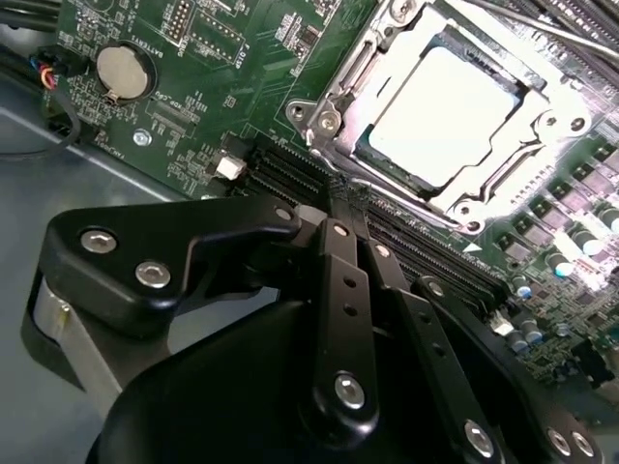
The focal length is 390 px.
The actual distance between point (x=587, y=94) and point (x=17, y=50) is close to 9.3 inches.
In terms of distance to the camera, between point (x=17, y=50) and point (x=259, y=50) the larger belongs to point (x=17, y=50).
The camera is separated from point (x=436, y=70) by 5.3 inches.
